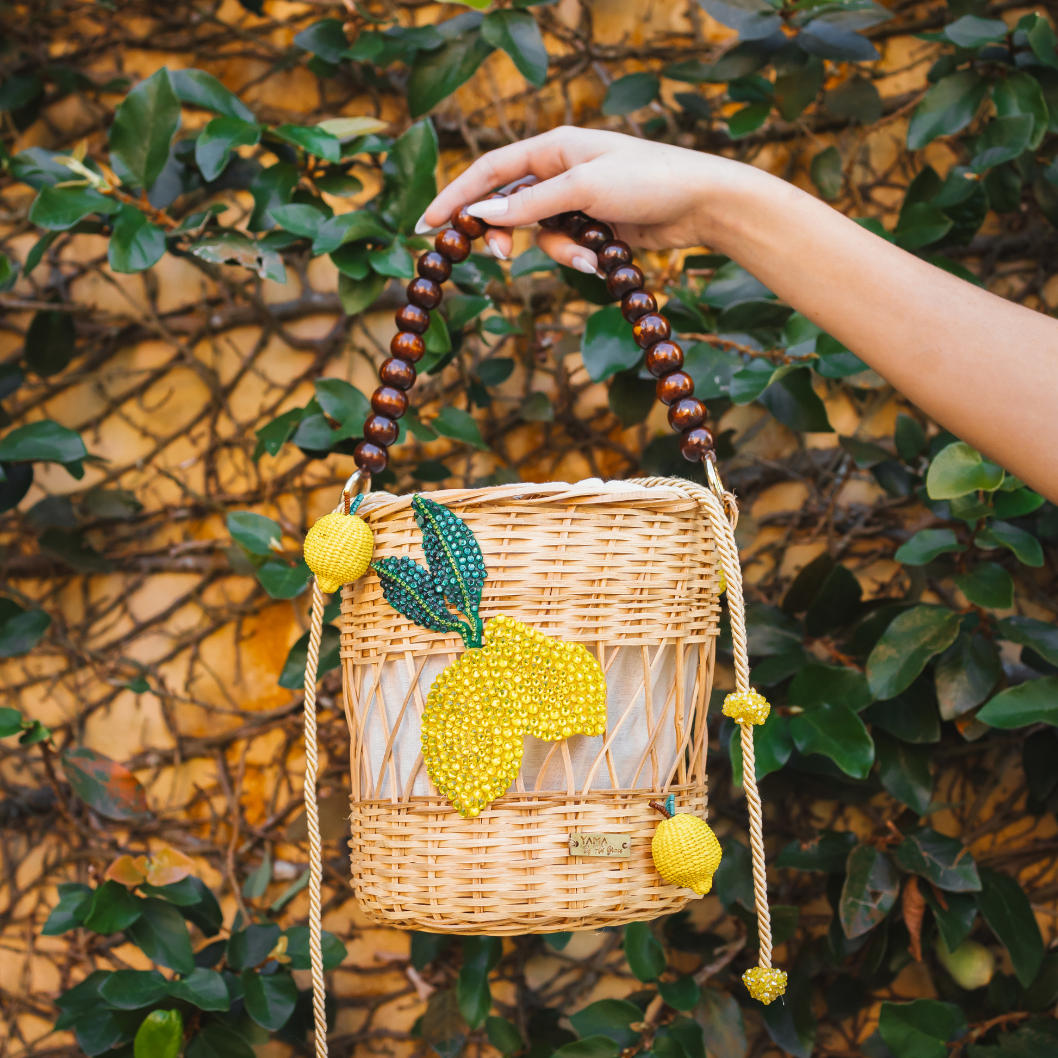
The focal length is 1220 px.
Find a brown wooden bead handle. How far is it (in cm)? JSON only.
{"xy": [617, 288], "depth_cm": 61.6}
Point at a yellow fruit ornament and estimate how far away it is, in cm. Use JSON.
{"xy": [489, 671], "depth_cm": 54.5}
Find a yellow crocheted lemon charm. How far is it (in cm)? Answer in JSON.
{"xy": [685, 848], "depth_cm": 53.9}
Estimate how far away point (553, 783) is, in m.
0.555
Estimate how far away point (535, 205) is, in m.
0.611
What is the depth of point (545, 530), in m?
0.550
